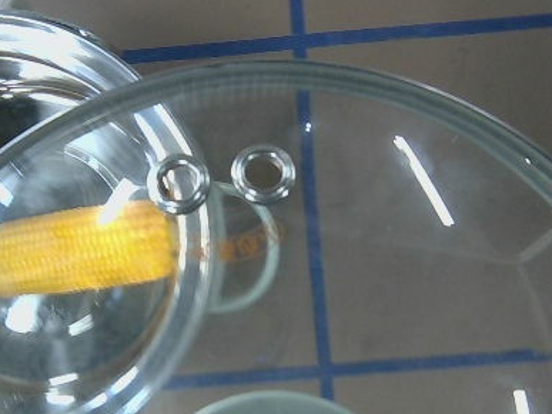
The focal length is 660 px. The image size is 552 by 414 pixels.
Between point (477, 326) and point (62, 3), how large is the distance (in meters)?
0.366

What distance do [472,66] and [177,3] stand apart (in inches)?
8.57

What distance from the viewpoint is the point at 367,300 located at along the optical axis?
0.458m

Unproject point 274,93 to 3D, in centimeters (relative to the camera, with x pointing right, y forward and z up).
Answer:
(-0.1, 20.5, 3.4)

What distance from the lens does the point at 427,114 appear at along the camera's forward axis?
20.5cm

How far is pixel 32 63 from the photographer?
378 millimetres

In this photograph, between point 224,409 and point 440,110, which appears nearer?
point 224,409

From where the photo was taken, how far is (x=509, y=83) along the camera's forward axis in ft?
1.629

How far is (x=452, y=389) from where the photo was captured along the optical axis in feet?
1.583

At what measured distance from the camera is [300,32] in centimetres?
48.9

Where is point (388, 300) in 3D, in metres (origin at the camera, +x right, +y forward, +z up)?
(0.077, 0.457, -0.065)

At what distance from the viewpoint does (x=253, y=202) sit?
23.4 centimetres

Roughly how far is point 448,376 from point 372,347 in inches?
2.17

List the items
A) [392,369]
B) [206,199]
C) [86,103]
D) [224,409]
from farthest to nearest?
[392,369]
[206,199]
[86,103]
[224,409]

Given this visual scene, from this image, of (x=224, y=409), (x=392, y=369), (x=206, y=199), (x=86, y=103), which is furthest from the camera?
(x=392, y=369)

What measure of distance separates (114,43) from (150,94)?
0.307m

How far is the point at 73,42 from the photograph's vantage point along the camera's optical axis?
1.170ft

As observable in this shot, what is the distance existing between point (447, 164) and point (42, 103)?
0.953 ft

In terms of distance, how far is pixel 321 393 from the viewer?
1.541 ft

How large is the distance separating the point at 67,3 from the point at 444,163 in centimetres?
36.2

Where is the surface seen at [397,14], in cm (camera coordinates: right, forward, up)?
(8.6, 49.4, 13.7)

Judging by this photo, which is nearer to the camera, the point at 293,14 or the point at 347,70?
the point at 347,70

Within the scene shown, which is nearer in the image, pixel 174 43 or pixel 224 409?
pixel 224 409
